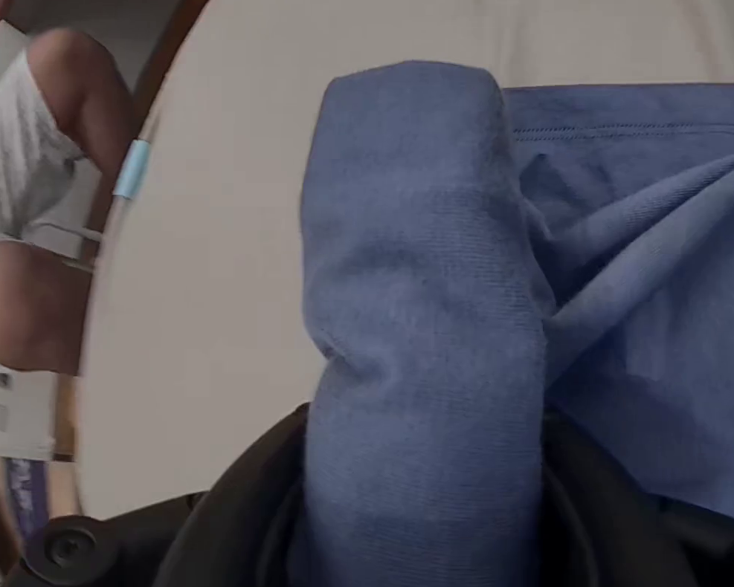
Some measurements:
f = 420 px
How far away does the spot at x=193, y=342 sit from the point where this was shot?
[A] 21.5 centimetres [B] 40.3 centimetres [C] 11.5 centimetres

A

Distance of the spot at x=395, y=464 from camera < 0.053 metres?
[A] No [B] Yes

A

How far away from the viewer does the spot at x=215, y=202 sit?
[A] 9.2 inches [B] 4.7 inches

A

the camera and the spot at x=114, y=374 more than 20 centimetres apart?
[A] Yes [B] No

A

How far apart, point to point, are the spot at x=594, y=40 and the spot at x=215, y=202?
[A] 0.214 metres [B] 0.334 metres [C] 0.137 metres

A

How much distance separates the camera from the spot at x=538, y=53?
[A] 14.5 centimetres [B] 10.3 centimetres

A

